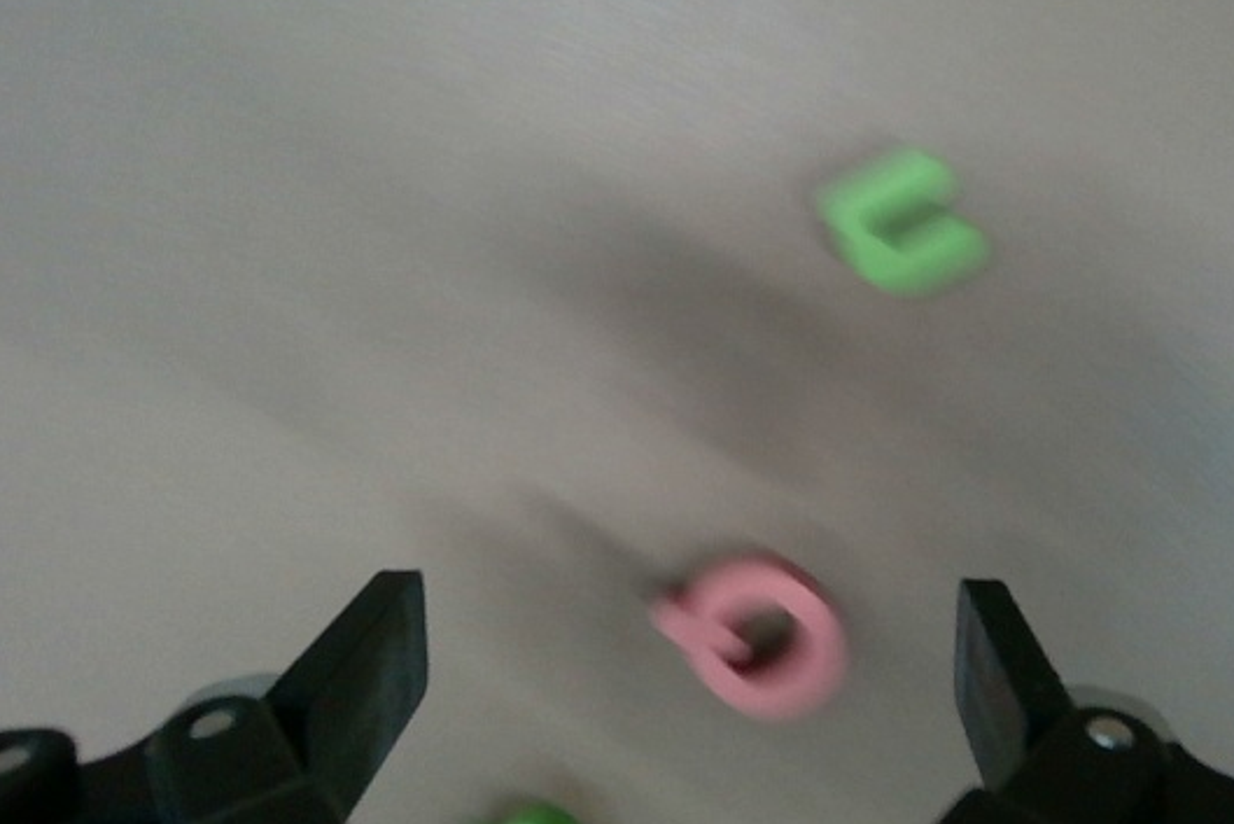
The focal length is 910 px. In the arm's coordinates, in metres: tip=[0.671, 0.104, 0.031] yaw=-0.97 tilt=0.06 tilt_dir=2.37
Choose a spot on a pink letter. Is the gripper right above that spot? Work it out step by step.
Pink letter: at (754, 633)
Spot straight below the gripper: (711, 544)
Error right in the picture ≈ 0.009 m
Error up in the picture ≈ -0.021 m
Picture right, in the arm's axes = (cos(yaw), sin(yaw)) = (cos(-0.97), sin(-0.97)) = (0.565, -0.825)
Picture up, in the arm's axes = (-sin(yaw), cos(yaw)) = (0.825, 0.565)
Move = error right * picture right + error up * picture up = 0.009 * (0.565, -0.825) + (-0.021) * (0.825, 0.565) = (-0.012, -0.019) m
New position = tip + move = (0.671, 0.104) + (-0.012, -0.019) = (0.659, 0.085) m
Distance to move = sqrt((-0.012)^2 + (-0.019)^2) = 0.022 m
Lined up (within 0.02 m)? 0.022 >= 0.02, so no
